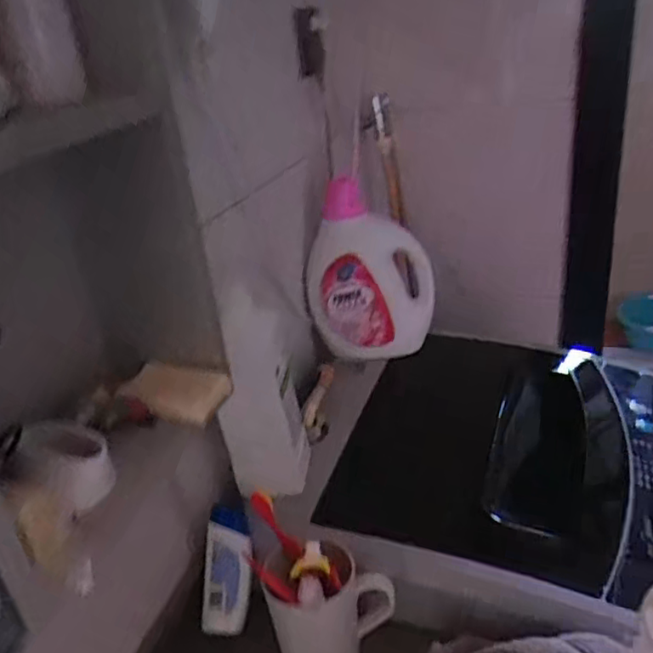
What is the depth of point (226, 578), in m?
0.65
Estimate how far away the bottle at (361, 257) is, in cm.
93.0
